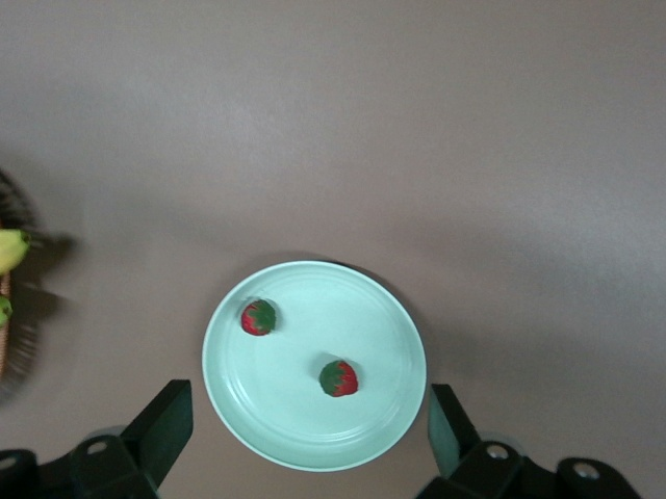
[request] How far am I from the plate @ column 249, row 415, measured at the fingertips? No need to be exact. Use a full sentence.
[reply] The gap between the jaw tips and the plate @ column 249, row 415 is about 25 centimeters.
